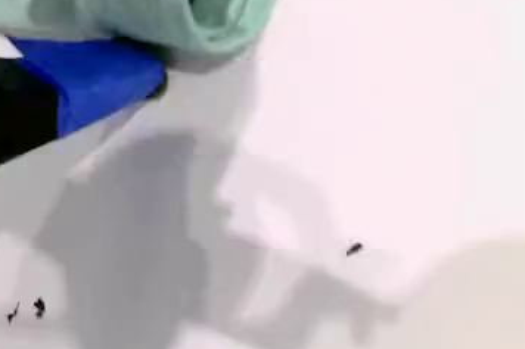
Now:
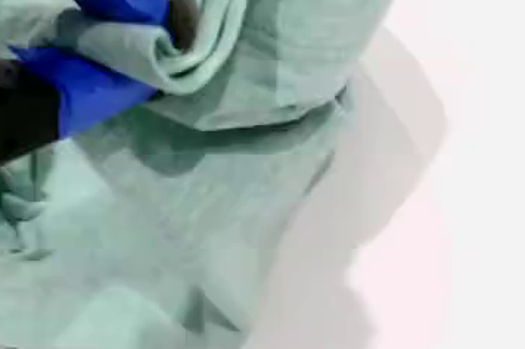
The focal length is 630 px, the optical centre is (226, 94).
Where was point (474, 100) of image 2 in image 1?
out of view
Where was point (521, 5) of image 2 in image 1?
out of view
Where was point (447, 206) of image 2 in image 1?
[289, 55]
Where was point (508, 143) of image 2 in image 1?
out of view
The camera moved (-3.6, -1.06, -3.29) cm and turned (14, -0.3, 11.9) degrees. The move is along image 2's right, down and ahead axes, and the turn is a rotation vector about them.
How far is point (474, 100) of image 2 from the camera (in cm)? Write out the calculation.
In image 1: out of view, so can't triangulate
Depth by eye ≈ 14.1 cm
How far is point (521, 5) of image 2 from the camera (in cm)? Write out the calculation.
In image 1: out of view, so can't triangulate
Depth by eye ≈ 14.0 cm
